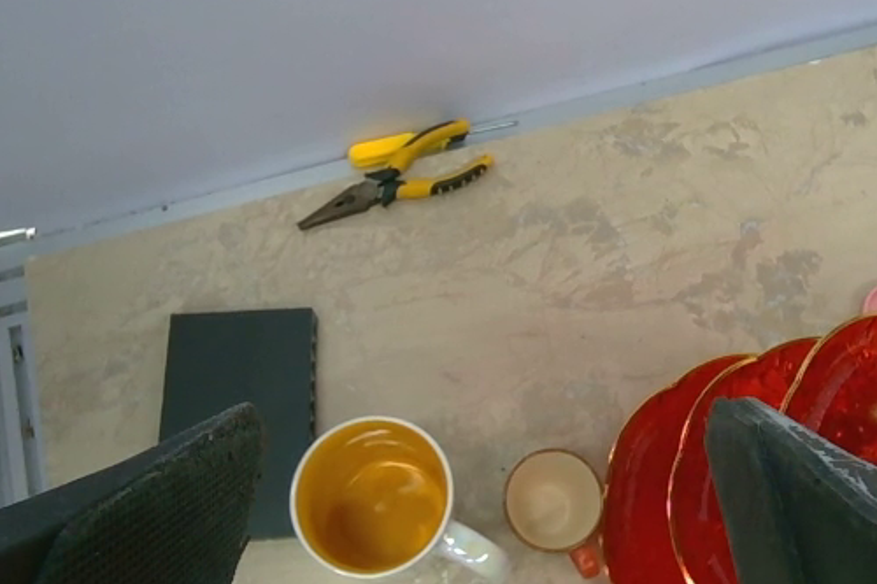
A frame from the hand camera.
The approach depth from the fingertips to the mug @ (x=374, y=476) is about fifteen centimetres.
With respect to the gripper tips, the lateral displacement of the mug @ (x=374, y=476) is nine centimetres to the left.
